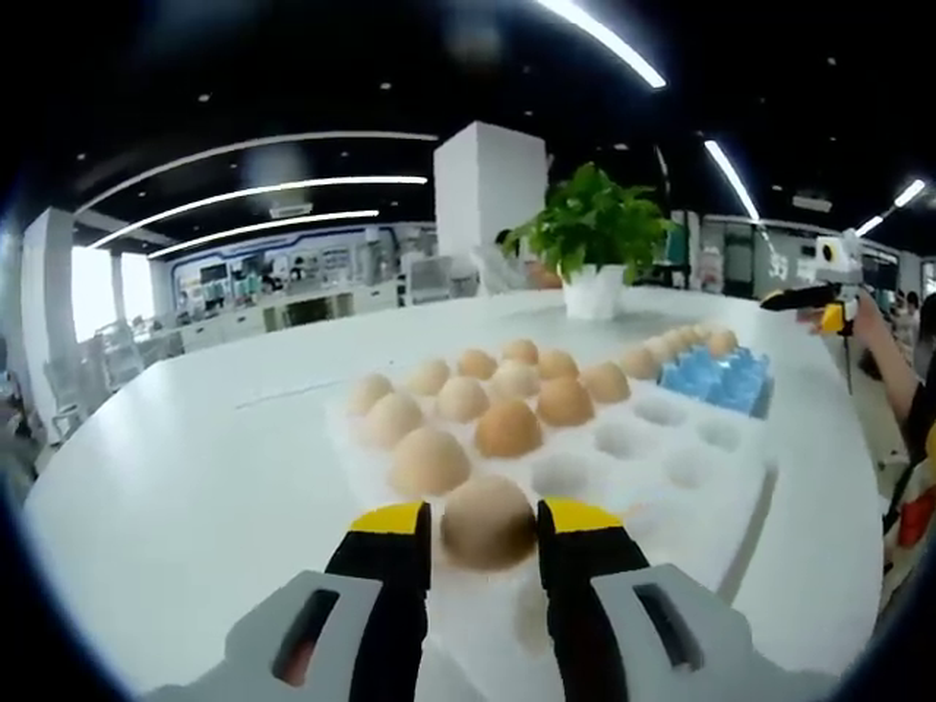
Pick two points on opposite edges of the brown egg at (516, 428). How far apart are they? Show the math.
Physical span ≈ 3.8 cm
Opposite edges: (476, 428), (540, 428)
Span in pixels = 540 − 476 = 64 px
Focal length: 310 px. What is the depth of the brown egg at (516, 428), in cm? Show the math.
Distance from the camera = focal length × physical span / span in pixels = 310 × 3.8 / 64 = 18.4 cm
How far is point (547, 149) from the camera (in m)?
3.524
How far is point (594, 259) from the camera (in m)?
0.570
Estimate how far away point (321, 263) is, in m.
5.315
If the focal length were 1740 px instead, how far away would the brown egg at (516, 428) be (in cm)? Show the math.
Distance from the camera = focal length × physical span / span in pixels = 1740 × 3.8 / 64 = 103.3 cm
